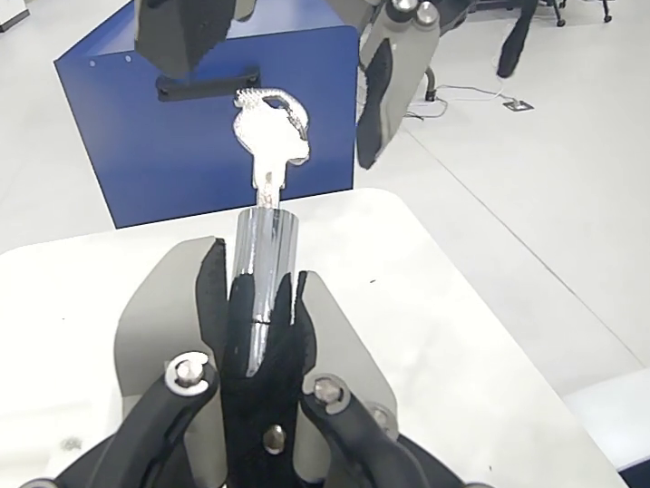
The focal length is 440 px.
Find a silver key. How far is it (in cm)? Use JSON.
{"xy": [272, 133], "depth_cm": 14.5}
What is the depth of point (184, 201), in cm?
68.2
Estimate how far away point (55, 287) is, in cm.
54.7
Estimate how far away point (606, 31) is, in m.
3.162
